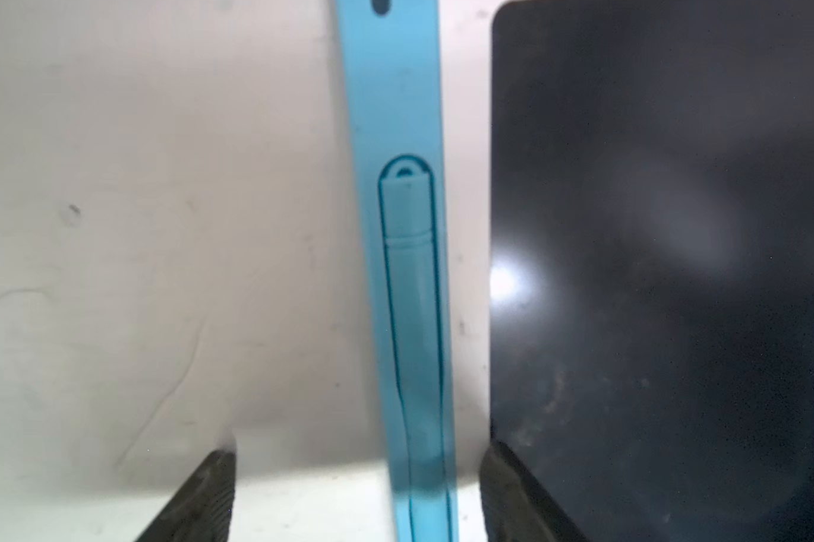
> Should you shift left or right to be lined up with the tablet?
right
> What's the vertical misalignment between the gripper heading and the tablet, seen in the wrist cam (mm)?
77 up
